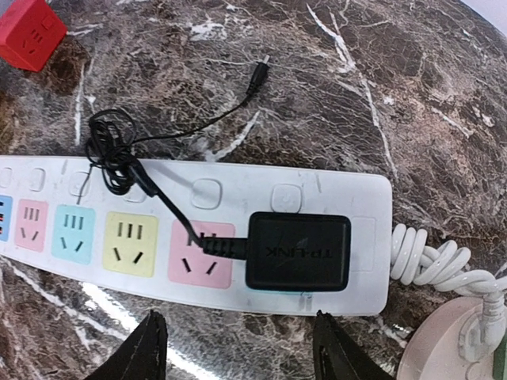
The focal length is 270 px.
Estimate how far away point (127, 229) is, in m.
0.14
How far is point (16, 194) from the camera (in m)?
0.15
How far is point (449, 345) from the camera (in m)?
0.11
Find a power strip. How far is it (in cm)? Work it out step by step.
Position in the image: (119, 243)
Edge pixels: (189, 303), (198, 162)
Size in the image = √((198 - 189)² + (303 - 162)²) = 141 px
Actual size ≈ 7.5 cm
Depth = focal length × actual size / size in the image = 270 × 7.5 / 141 = 14.4 cm
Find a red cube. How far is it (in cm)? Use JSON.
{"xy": [32, 31], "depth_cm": 17.5}
